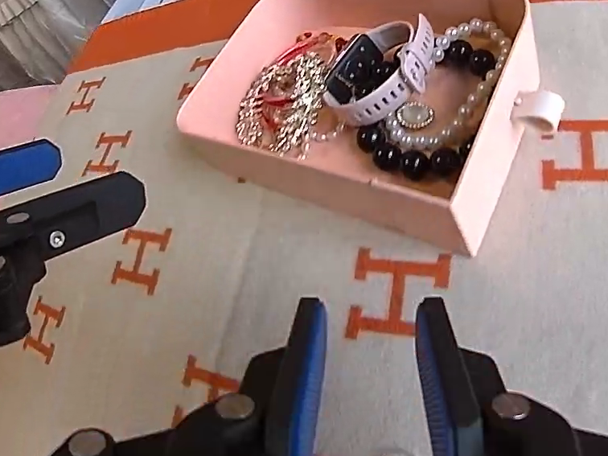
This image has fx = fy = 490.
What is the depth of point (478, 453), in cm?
6.9
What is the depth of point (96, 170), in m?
0.35
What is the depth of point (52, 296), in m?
0.30
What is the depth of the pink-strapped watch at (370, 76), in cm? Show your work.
Real size ≈ 6.8 cm
Opposite edges: (329, 106), (432, 33)
Size in the image = √((432 − 329)² + (106 − 33)²) = 126 px
Distance = focal length × real size / size in the image = 490 × 6.8 / 126 = 26.4 cm
